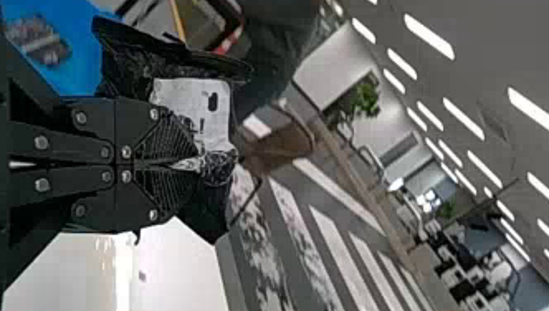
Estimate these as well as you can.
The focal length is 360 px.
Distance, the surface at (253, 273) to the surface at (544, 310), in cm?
around 681.2 centimetres

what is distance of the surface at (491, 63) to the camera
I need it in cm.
around 401.2 centimetres

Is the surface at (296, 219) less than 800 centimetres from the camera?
yep

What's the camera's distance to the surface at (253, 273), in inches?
around 85.8 inches

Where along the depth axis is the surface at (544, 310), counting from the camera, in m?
around 6.103 metres

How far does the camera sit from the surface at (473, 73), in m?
around 4.598 metres

